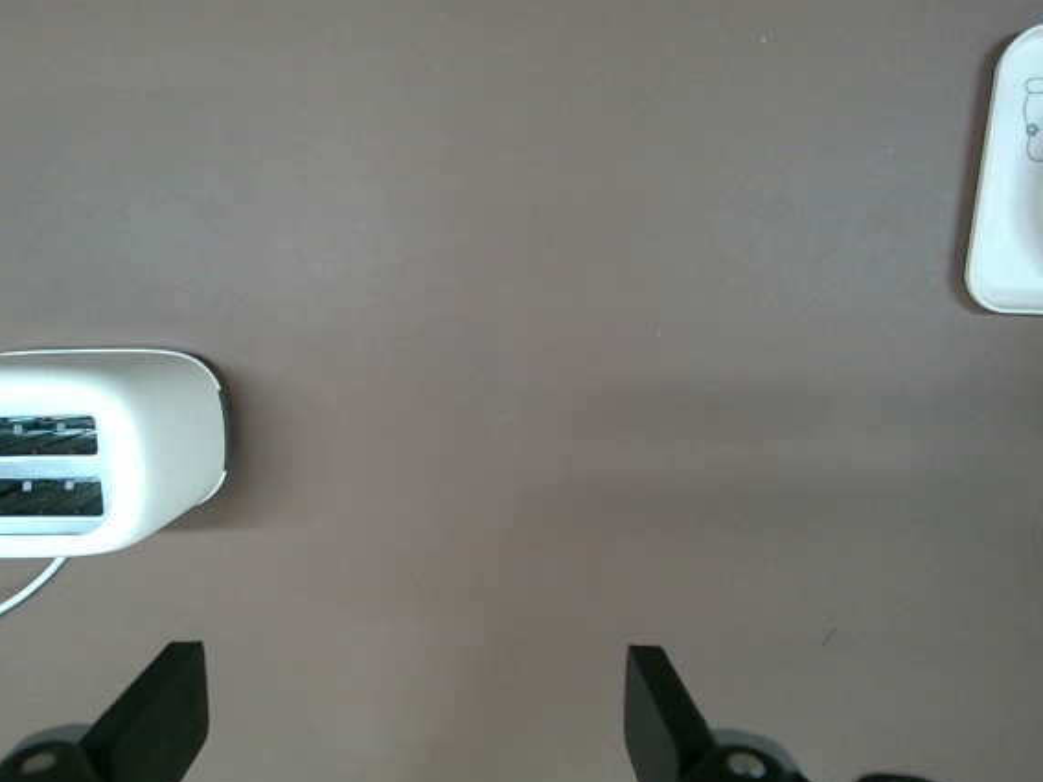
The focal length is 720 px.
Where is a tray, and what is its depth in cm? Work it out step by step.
Position in the image: (1010, 172)
Endpoints: (1003, 50), (1003, 313)
Size in pixels = 313 - 50 = 263 px
True size: about 20.4 cm
Depth = focal length * true size / size in pixels = 720 * 20.4 / 263 = 55.8 cm
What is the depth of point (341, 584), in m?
0.64
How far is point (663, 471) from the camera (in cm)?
61.9
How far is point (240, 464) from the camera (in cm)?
62.6
